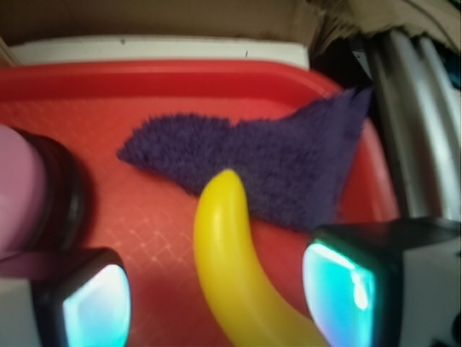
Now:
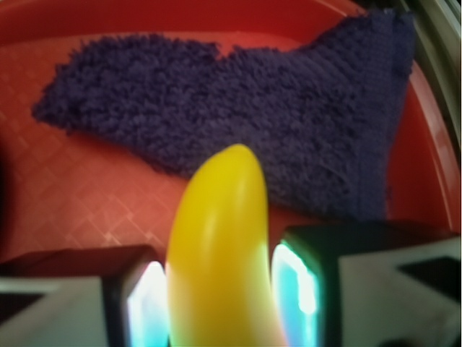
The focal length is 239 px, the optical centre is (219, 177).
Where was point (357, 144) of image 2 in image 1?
[315, 183]
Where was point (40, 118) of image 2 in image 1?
[124, 160]
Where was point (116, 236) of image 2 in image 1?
[161, 233]
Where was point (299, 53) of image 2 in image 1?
[283, 122]
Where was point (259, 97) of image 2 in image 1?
[253, 152]
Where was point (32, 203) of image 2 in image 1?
[109, 209]
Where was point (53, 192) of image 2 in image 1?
[123, 203]
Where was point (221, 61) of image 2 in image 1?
[231, 129]
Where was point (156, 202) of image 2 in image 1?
[187, 213]
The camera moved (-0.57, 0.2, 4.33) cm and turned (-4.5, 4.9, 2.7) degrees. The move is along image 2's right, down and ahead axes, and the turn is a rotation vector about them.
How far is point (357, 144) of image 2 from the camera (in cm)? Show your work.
Match in image 1: (315, 183)
Lens distortion: small
Corrected for the turn = (315, 183) rotated by (4.5, -4.9, -2.7) degrees = (292, 160)
Parallax in x = 292 - 357 = -65 px
Pixels from centre = 292 - 219 = 73 px
Depth = (focal length · move right - pixels from centre · move ahead) / parallax = (239 · (-0.57) - 73 · 4.33) / (-65) = (-136.23 - 316.09) / (-65) = -452.32 / (-65) = 7.0 cm
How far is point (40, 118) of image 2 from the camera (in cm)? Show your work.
Match in image 1: (124, 160)
Lens distortion: too large to triangulate
Depth ≈ 6.1 cm
